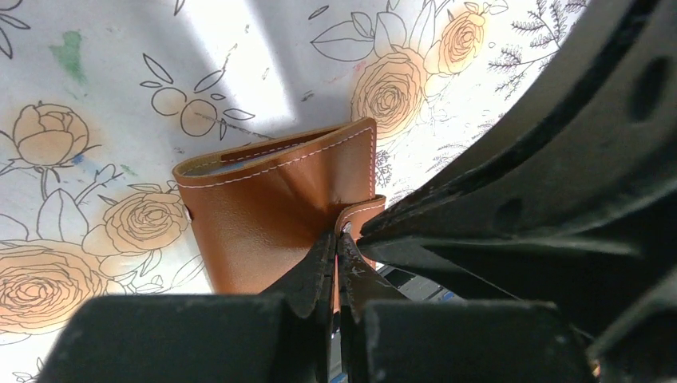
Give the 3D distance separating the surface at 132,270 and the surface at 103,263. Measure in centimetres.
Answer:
1.0 centimetres
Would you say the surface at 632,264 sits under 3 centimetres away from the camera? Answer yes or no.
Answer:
no
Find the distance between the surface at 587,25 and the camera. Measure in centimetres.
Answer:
6.2 centimetres
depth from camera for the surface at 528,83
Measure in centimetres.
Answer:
18.9 centimetres
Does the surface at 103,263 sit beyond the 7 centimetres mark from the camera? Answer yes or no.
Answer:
yes
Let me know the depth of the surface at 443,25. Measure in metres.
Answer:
0.140 metres
